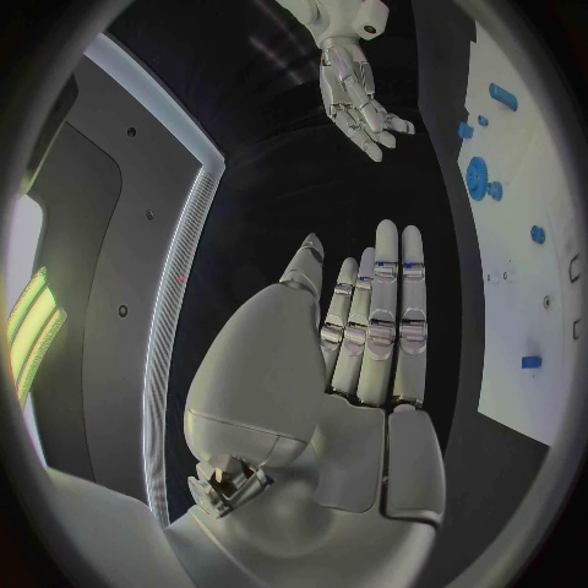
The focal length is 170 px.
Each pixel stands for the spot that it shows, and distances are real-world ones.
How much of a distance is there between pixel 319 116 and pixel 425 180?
75.0 centimetres

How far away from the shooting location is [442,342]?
39.8 centimetres

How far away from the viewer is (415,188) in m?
0.535

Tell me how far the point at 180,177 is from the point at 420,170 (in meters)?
1.599

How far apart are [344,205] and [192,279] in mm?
1066

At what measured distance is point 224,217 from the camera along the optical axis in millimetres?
1030

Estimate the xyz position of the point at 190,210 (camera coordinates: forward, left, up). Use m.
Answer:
(1.086, 0.836, 0.533)

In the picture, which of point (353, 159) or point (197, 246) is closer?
point (353, 159)

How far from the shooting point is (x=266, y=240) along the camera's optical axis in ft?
2.696

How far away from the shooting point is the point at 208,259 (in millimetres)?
1019

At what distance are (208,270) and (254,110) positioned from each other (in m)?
1.016

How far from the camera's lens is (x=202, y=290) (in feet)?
3.234

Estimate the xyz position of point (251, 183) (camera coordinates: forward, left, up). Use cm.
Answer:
(97.5, 29.8, 58.6)

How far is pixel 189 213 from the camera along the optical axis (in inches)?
42.51

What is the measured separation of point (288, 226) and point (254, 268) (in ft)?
0.793

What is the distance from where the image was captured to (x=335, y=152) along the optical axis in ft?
2.419

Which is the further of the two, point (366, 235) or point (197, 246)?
point (197, 246)

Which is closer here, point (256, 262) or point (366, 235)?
point (366, 235)

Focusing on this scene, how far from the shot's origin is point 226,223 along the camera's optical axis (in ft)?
3.308

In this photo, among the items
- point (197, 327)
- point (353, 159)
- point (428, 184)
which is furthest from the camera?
point (197, 327)

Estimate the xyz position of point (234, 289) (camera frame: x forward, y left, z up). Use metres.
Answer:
(0.858, 0.336, 0.023)

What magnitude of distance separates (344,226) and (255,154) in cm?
86.5

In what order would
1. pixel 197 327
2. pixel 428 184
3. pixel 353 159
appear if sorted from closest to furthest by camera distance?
pixel 428 184
pixel 353 159
pixel 197 327
